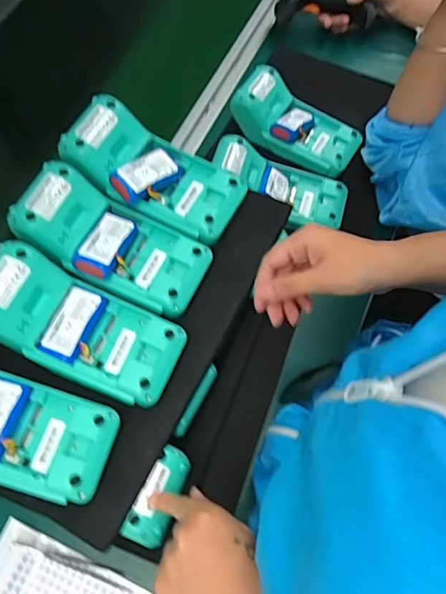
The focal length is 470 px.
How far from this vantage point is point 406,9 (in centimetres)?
73.4

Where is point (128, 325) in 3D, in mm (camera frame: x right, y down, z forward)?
(-84, 25, 412)

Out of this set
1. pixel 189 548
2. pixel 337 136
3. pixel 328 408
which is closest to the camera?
pixel 328 408

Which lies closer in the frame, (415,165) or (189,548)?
(189,548)

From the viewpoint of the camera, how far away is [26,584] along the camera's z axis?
0.45m

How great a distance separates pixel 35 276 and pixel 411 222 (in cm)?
41.6

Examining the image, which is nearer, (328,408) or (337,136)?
(328,408)

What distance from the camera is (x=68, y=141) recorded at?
426 mm

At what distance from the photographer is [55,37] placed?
45.38 inches

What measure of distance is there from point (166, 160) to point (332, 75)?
1.577 ft

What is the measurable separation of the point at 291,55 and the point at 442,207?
413 millimetres

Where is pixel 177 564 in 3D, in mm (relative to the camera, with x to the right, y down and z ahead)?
(-29, 169, 295)

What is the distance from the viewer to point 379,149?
1.881 feet

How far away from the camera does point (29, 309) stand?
1.251 feet

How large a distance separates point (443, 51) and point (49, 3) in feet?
3.19

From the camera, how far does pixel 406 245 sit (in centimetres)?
37.0

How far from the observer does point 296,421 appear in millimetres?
398

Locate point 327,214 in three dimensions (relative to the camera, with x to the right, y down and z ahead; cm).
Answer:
(12.8, -10.2, 59.1)

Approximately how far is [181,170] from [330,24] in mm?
446

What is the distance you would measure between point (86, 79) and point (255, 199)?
3.312 feet

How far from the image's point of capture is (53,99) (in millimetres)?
1247

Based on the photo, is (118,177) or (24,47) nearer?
(118,177)

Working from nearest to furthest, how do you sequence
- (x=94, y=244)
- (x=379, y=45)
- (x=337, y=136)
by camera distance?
(x=94, y=244) → (x=337, y=136) → (x=379, y=45)
